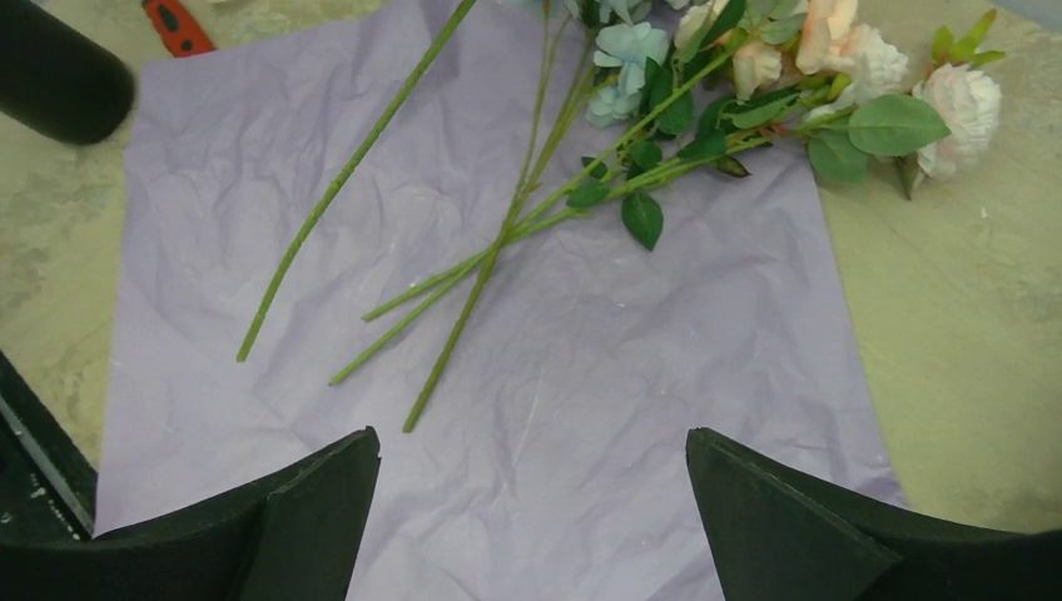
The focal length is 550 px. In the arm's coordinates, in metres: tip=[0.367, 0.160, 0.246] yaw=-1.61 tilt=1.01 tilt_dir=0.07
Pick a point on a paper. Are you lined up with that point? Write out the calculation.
Paper: pixel (631, 344)
Going straight down, the gripper lands at: (593, 450)
Gap right in the image: about 0.029 m
Gap up in the image: about 0.070 m
Image right, in the arm's axes = (cos(yaw), sin(yaw)) = (cos(-1.61), sin(-1.61)) = (-0.039, -0.999)
Image up, in the arm's axes = (-sin(yaw), cos(yaw)) = (0.999, -0.039)
Move = gap right * image right + gap up * image up = 0.029 * (-0.039, -0.999) + 0.070 * (0.999, -0.039) = (0.069, -0.032) m
New position = tip + move = (0.367, 0.160) + (0.069, -0.032) = (0.436, 0.128) m
Length of the move = sqrt(0.069^2 + (-0.032)^2) = 0.076 m
Lined up (within 0.02 m)? 0.076 >= 0.02, so no
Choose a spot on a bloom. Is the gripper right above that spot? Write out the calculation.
Bloom: pixel (961, 93)
Going straight down, the gripper lands at: (593, 450)
Gap right in the image: about 0.224 m
Gap up in the image: about 0.196 m
Image right, in the arm's axes = (cos(yaw), sin(yaw)) = (cos(-1.61), sin(-1.61)) = (-0.039, -0.999)
Image up, in the arm's axes = (-sin(yaw), cos(yaw)) = (0.999, -0.039)
Move = gap right * image right + gap up * image up = 0.224 * (-0.039, -0.999) + 0.196 * (0.999, -0.039) = (0.187, -0.231) m
New position = tip + move = (0.367, 0.160) + (0.187, -0.231) = (0.554, -0.071) m
Length of the move = sqrt(0.187^2 + (-0.231)^2) = 0.297 m
Lined up (within 0.02 m)? 0.297 >= 0.02, so no
